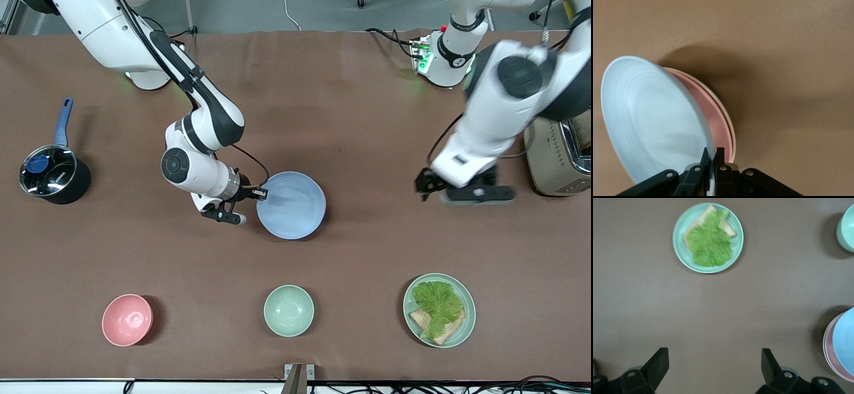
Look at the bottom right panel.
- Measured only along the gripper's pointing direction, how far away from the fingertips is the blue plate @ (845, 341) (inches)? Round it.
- Around 10 inches
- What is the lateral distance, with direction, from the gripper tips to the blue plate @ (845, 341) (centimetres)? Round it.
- 33 centimetres to the right
